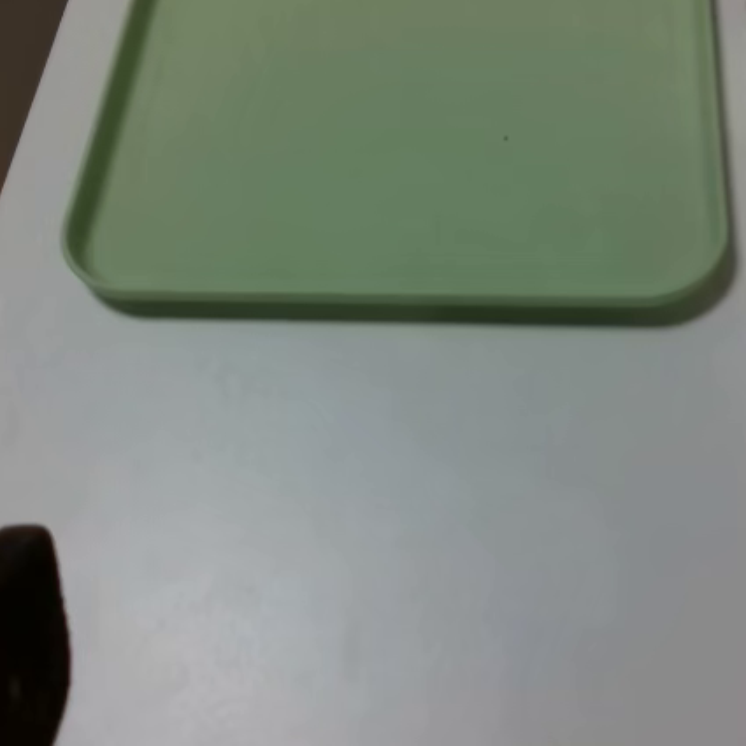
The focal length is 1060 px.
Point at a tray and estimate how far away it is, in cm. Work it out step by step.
Position in the image: (401, 99)
Opposite edges: (102, 113), (720, 113)
Apparent span = 720 − 102 = 618 px
Actual span ≈ 25.4 cm
Depth = focal length × actual span ÷ apparent span = 1060 × 25.4 ÷ 618 = 43.6 cm
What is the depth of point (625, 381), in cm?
37.1
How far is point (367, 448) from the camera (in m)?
0.369
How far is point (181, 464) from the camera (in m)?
0.374
